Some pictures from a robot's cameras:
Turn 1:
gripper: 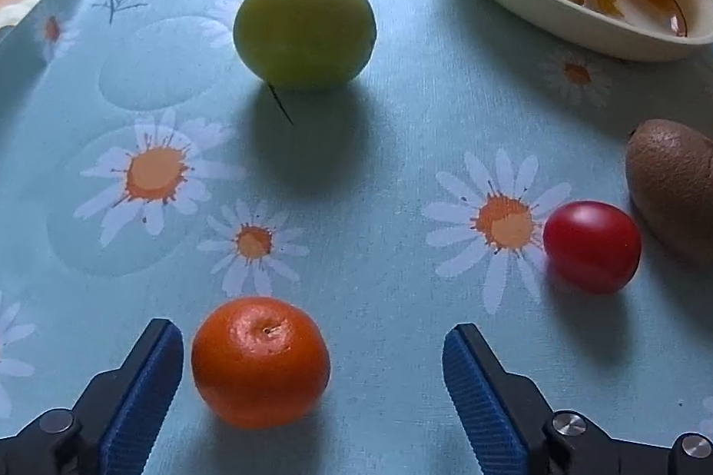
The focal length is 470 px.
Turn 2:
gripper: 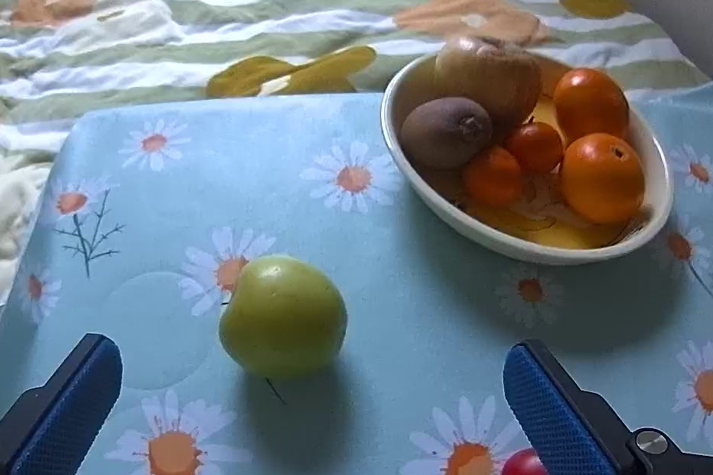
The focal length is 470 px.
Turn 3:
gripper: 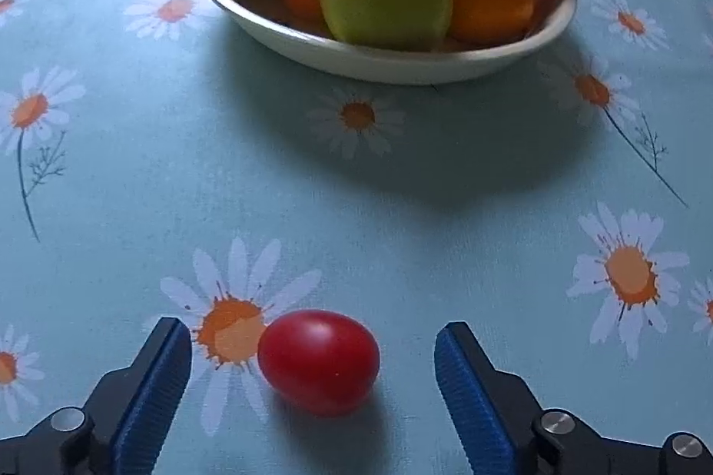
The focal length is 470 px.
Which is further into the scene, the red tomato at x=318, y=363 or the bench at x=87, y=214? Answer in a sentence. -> That's the bench.
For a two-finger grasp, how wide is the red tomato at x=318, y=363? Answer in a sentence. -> I'd put it at 3.5cm.
